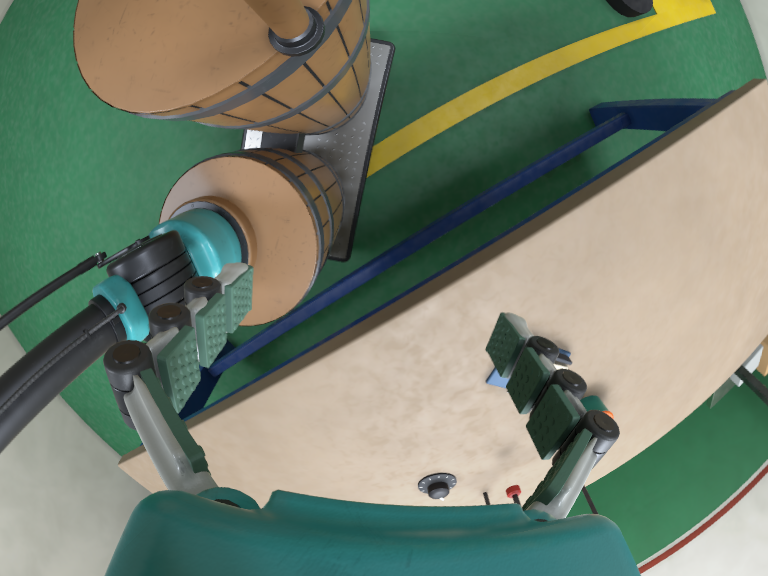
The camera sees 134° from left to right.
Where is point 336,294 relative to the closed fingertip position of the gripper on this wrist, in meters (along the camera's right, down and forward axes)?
(-0.166, 0.013, 1.011)

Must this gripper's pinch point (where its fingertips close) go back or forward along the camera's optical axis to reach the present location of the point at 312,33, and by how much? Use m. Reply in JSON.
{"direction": "forward", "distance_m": 0.070}

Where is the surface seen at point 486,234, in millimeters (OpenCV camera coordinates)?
(444, -232, 1361)

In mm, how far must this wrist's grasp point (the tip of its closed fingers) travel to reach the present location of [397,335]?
413

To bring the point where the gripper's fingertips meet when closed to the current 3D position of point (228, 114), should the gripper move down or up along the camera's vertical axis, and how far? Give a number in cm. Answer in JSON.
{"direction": "up", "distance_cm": 22.0}

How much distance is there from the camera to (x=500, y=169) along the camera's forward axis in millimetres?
1245

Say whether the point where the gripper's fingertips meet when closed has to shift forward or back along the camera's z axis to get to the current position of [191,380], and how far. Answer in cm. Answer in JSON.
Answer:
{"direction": "back", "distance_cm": 6.1}

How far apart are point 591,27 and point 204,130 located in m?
1.794

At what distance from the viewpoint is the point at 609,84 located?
105.9cm

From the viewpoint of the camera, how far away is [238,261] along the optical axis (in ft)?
1.781

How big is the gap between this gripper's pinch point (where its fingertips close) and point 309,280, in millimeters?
501

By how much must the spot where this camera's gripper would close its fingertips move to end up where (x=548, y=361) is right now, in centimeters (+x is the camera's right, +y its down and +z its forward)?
(6.8, 1.9, -3.3)

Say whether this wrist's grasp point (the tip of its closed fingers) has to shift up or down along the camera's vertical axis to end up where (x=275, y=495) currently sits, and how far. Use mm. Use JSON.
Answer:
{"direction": "down", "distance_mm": 21}

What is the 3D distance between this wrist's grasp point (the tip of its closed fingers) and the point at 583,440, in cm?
10.1

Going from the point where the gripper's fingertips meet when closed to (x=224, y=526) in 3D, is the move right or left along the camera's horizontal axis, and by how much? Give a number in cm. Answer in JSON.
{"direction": "left", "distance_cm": 1.7}

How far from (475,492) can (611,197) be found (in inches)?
32.61

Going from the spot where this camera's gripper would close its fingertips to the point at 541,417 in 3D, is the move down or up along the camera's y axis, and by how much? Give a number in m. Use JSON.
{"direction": "down", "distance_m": 0.036}

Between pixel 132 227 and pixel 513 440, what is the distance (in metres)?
1.798

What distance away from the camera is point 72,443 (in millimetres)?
1683

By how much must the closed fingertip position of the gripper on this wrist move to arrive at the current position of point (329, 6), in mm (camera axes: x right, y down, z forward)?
(-49, -281, 81)
